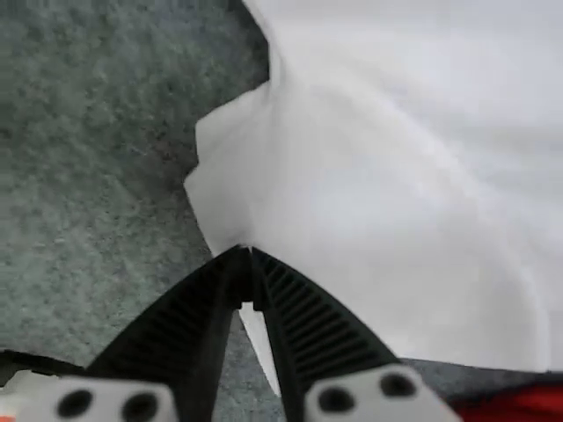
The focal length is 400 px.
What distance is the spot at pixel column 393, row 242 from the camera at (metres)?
The camera is 0.129 metres from the spot at pixel column 393, row 242.
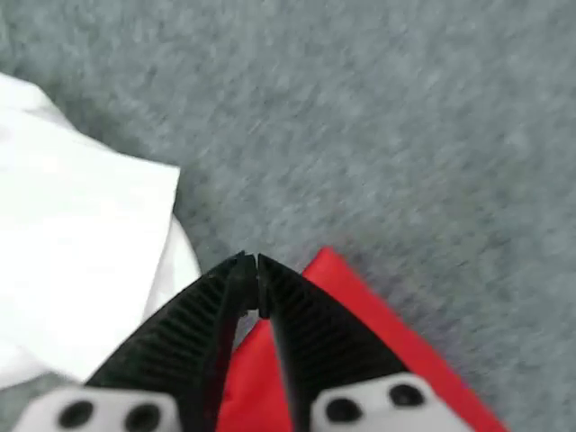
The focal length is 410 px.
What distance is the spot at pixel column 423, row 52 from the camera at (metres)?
The camera is 0.205 metres from the spot at pixel column 423, row 52.
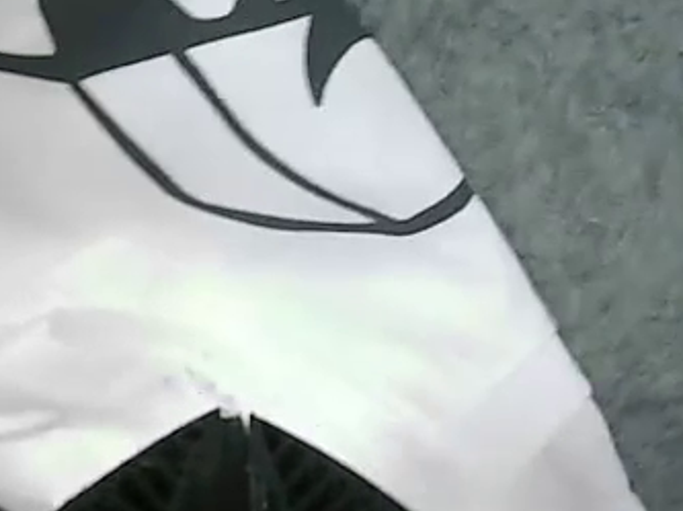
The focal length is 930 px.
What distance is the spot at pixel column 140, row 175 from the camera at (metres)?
The camera is 0.198 metres from the spot at pixel column 140, row 175.
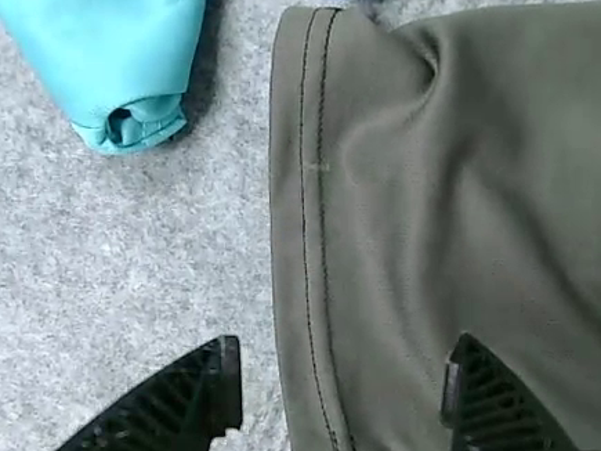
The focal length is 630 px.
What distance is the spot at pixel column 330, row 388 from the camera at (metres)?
The camera is 0.227 metres from the spot at pixel column 330, row 388.
